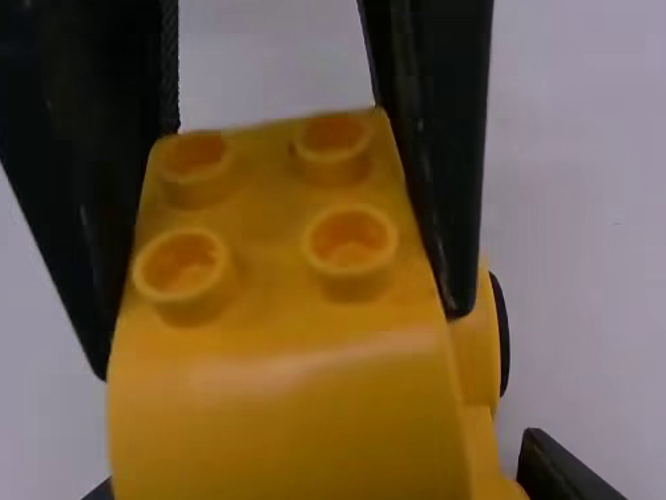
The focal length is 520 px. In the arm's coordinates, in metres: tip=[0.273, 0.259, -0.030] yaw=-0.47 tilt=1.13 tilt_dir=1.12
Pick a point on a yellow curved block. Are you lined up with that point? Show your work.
Yellow curved block: at (287, 434)
Spot straight below the gripper: (353, 464)
Gap right in the image ~ -0.003 m
Gap up in the image ~ -0.014 m, ignoring height (the point only appears above the landing spot because of the viewpoint)
Image right, in the arm's axes = (cos(yaw), sin(yaw)) = (cos(-0.47), sin(-0.47)) = (0.892, -0.453)
Image up, in the arm's axes = (-sin(yaw), cos(yaw)) = (0.453, 0.892)
Move = gap right * image right + gap up * image up = -0.003 * (0.892, -0.453) + (-0.014) * (0.453, 0.892) = (-0.009, -0.011) m
Target = tip + move = (0.273, 0.259) + (-0.009, -0.011) = (0.264, 0.248) m
Length of the move = sqrt((-0.009)**2 + (-0.011)**2) = 0.014 m
Lined up (within 0.02 m)? 0.014 < 0.02, so yes
